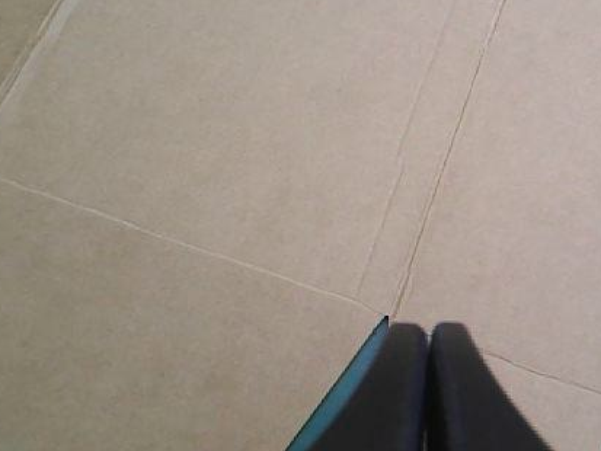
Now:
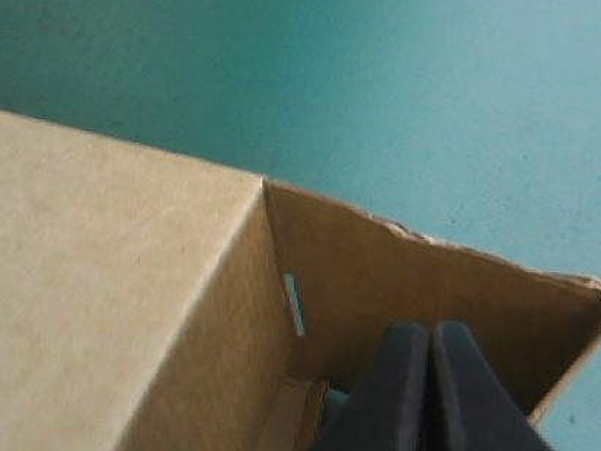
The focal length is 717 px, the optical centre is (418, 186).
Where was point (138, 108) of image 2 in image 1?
out of view
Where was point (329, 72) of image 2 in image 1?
out of view
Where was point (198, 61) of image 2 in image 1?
out of view
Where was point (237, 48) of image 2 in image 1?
out of view
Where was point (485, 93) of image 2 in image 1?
out of view
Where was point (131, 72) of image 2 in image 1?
out of view
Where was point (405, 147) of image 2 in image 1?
out of view
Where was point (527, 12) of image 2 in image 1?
out of view
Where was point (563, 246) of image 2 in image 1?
out of view
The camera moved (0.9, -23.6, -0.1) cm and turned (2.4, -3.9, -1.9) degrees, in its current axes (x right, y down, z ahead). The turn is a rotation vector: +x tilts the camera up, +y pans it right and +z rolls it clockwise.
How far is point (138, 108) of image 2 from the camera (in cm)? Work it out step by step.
Same point in image 1: out of view, so can't triangulate
Depth ≈ 41.3 cm
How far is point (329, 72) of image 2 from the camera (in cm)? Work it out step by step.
Same point in image 1: out of view, so can't triangulate
Depth ≈ 42.4 cm
